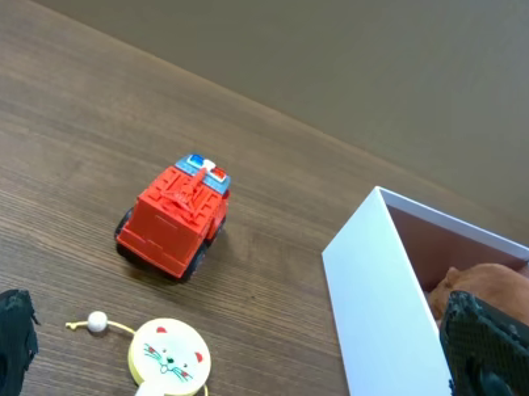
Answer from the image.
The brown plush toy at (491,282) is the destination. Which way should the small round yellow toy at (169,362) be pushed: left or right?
Right.
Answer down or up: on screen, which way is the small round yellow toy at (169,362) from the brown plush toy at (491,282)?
Down.
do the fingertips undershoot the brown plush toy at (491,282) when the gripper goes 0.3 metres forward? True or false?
False.
